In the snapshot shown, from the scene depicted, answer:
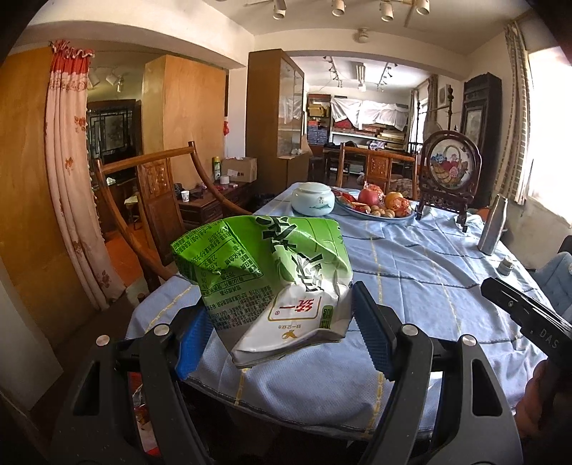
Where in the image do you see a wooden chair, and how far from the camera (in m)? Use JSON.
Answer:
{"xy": [157, 193], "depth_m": 0.790}

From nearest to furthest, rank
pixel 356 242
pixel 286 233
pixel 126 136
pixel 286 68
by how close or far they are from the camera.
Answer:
pixel 286 233 < pixel 356 242 < pixel 286 68 < pixel 126 136

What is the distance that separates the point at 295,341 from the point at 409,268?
439 millimetres

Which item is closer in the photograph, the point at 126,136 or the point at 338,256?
the point at 338,256

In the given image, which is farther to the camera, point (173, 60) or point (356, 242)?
point (173, 60)

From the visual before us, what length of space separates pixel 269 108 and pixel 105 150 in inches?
109.35

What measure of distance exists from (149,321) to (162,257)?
65.7cm

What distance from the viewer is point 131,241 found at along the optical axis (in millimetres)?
555

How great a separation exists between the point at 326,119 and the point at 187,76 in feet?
13.37

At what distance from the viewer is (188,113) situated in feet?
5.98

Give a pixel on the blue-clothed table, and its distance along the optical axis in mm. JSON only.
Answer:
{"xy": [429, 272], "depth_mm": 415}

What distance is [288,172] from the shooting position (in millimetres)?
2545

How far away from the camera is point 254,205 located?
2604 mm

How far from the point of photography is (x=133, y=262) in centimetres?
187.9

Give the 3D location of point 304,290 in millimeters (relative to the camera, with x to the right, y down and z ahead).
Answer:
(8, 26, 91)

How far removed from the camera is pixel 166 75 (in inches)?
54.36

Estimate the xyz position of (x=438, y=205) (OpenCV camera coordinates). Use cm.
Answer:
(58.6, -9.2, 69.7)

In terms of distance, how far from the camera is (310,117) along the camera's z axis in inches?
199.14

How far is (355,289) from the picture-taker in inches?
3.99
